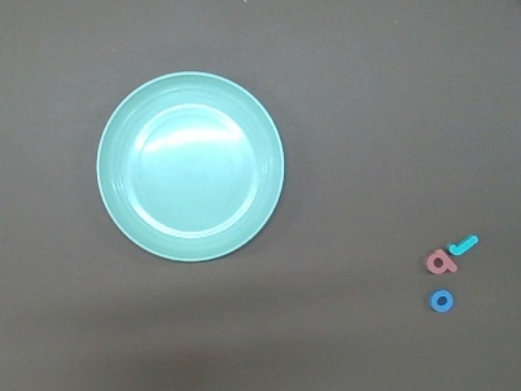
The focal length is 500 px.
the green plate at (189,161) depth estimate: 546 millimeters
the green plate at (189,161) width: 195 millimeters
